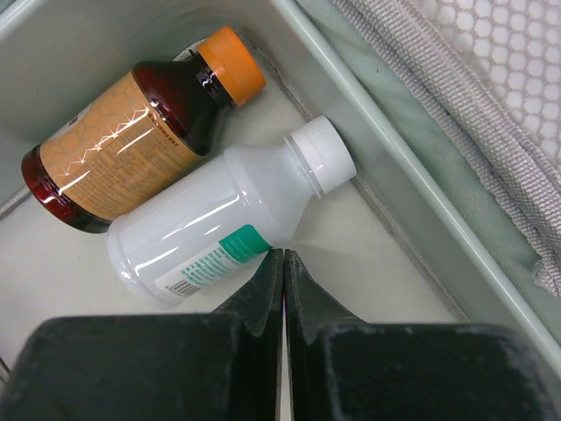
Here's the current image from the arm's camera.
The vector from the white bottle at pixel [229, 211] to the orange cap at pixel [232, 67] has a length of 5.6 cm.
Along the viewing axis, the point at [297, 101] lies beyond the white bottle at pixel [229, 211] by 3.8 cm.
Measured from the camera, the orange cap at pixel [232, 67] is 13.1 cm away.
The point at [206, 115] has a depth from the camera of 13.3 cm.
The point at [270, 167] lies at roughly 12.7 cm from the camera.
